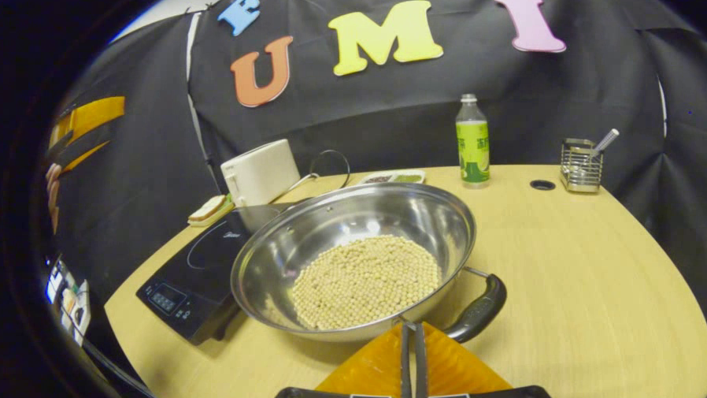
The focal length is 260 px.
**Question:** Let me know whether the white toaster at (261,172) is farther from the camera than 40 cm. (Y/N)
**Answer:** Y

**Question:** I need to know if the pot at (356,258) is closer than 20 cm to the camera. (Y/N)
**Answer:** N

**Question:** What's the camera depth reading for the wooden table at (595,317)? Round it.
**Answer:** roughly 12 cm

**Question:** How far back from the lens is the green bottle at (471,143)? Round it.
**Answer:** roughly 42 cm

